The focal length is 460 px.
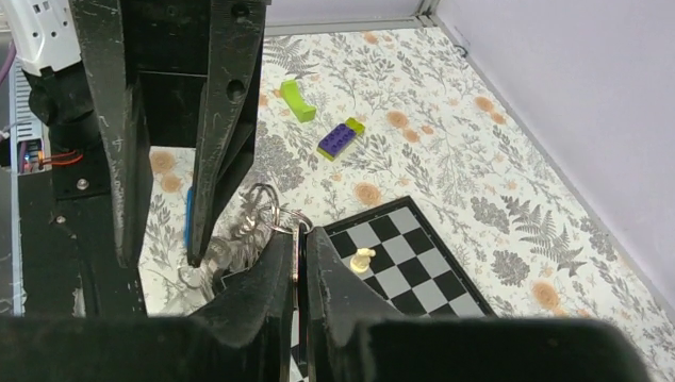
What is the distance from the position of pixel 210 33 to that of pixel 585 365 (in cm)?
19.4

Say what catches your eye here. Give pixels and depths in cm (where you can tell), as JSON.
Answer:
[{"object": "chessboard", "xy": [411, 264], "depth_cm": 61.6}, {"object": "purple-and-yellow block", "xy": [340, 138], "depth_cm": 72.0}, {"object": "pale pawn", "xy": [362, 259], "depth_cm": 58.3}, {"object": "ring", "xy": [267, 208]}, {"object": "blue carabiner", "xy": [187, 216]}]

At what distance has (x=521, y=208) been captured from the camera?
76.0 centimetres

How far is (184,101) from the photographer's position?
224mm

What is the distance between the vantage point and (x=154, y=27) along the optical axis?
0.187m

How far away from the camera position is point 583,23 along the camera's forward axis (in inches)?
30.18

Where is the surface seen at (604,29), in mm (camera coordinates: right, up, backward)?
(415, 254, -741)

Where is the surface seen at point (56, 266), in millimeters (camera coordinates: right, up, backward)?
(-323, -87, -505)

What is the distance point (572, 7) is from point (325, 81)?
0.426m

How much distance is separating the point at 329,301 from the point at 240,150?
0.167 metres

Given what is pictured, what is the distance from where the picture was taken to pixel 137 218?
0.197 meters

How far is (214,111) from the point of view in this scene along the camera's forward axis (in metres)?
0.194

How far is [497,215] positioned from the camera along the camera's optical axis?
73.6 cm

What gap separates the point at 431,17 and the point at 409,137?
0.429m

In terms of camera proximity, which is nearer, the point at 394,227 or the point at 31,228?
the point at 31,228

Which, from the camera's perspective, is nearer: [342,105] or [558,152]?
[342,105]

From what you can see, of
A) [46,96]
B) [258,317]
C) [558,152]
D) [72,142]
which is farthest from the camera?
[558,152]

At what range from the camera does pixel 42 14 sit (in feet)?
1.489
